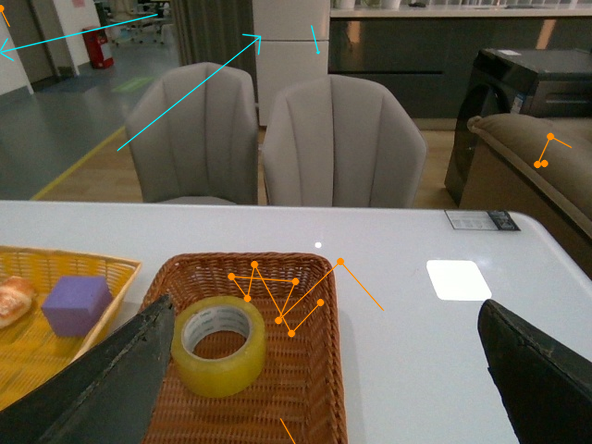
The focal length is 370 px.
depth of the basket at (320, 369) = 0.424m
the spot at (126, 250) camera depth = 0.681m
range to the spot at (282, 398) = 0.425m
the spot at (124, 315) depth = 0.534m
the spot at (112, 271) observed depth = 0.562m
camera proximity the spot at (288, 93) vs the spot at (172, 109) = The spot at (288, 93)
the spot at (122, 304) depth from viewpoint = 0.554m
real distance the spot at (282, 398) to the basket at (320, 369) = 0.055m
